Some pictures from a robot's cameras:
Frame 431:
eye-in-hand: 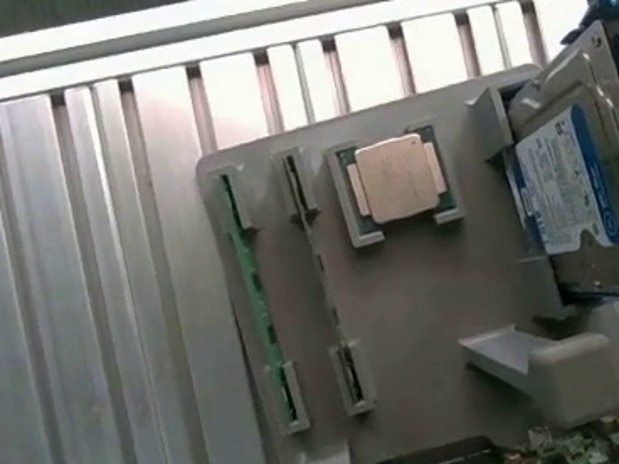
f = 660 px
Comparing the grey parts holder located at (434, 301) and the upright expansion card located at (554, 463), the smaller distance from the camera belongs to the upright expansion card.
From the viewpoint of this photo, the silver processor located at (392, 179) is 36 cm away.
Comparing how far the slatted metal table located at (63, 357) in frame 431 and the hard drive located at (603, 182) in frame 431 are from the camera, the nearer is the hard drive.
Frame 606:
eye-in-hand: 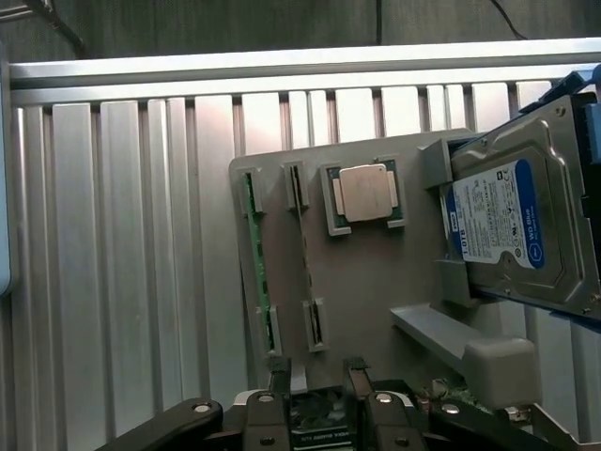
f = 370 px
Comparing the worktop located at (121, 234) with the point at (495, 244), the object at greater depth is the worktop located at (121, 234).
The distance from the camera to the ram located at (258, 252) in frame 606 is 29 cm.
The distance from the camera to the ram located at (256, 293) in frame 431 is 35 cm.
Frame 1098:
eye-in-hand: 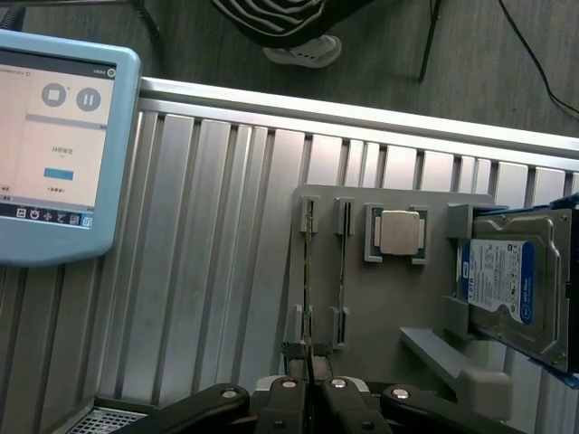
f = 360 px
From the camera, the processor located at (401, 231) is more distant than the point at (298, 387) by 24 cm.
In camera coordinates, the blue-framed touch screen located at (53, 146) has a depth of 35 cm.
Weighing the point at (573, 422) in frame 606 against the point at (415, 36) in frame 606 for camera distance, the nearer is the point at (573, 422) in frame 606.
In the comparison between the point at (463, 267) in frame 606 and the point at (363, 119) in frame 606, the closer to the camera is the point at (463, 267) in frame 606.
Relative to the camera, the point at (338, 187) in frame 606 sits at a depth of 29 cm.
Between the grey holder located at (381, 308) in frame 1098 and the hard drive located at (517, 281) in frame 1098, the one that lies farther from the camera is the grey holder.
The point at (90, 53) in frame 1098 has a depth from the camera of 35 cm.
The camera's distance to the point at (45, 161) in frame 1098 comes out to 35 cm.
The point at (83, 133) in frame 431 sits 39 cm from the camera.
